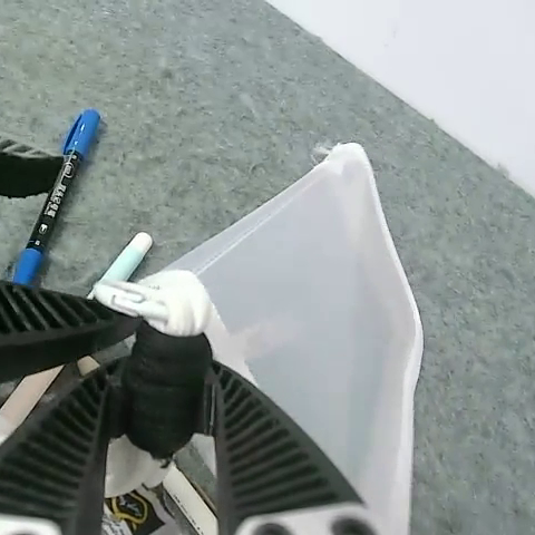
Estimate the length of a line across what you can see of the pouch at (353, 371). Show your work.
Actual size ~ 17.7 cm
Edge pixels: (264, 205), (411, 479)
Size in the image = sqrt((411 - 264)**2 + (479 - 205)**2) = 311 px
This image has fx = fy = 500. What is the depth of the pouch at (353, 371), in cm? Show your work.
Distance = focal length * actual size / size in the image = 500 * 17.7 / 311 = 28.5 cm
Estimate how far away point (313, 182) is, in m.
0.35
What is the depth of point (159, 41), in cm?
37.2
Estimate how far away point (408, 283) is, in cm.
32.4
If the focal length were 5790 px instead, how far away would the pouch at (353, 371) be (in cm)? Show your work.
Distance = focal length * actual size / size in the image = 5790 * 17.7 / 311 = 329.5 cm
